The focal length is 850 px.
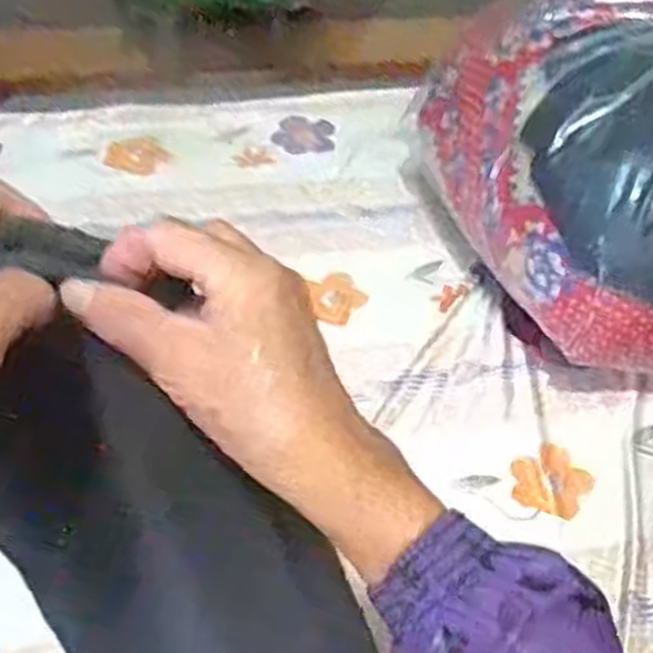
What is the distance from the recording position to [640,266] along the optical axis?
90.6 cm

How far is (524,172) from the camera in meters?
1.002

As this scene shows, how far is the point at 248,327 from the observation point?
13.18 inches

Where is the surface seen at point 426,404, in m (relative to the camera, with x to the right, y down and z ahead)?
(0.133, 0.103, 1.090)

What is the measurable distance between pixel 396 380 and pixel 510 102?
372 mm

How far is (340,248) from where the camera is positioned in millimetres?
1309

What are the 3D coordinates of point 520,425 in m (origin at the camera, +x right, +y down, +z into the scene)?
(0.250, 0.127, 1.052)

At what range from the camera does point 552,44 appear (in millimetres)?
1028

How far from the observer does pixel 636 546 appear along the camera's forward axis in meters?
0.899

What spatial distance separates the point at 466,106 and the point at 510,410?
391 millimetres

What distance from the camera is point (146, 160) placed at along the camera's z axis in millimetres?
1465

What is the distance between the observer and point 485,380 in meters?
1.105

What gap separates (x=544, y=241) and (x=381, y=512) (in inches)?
28.36

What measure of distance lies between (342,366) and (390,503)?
0.811 m

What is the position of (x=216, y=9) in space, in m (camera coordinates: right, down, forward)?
(-0.236, -0.754, 2.297)

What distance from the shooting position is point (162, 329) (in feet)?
1.143
